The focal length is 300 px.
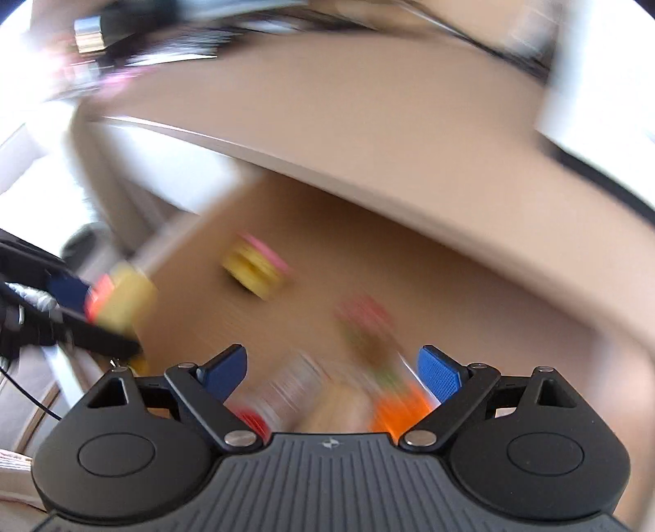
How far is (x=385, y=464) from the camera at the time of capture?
1.92 inches

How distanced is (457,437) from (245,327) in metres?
0.219

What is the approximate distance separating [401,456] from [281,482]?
2.3 centimetres

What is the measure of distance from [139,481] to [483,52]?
0.708 m

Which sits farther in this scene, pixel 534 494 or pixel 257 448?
pixel 257 448

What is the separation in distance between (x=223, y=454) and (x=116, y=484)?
2.4 cm

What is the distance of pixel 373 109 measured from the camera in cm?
26.7

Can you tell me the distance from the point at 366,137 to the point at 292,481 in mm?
241

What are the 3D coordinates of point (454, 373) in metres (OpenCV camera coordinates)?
(0.041, 0.035, 0.096)

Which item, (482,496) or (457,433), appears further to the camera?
(457,433)

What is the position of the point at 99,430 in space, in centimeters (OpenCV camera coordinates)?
(-5.0, 3.5, 4.6)

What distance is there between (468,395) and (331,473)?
4.4cm

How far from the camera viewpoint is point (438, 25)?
457 millimetres

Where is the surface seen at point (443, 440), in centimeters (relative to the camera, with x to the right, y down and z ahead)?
(2.3, 3.5, 5.4)

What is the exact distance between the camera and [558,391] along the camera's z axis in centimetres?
6.6

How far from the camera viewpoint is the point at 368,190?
19.7cm

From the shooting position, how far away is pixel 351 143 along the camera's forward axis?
0.756 ft

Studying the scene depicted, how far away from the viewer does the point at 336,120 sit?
25.5cm

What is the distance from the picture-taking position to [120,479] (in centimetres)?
3.5

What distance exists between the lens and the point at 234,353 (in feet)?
0.371

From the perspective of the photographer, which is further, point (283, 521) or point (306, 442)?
point (306, 442)
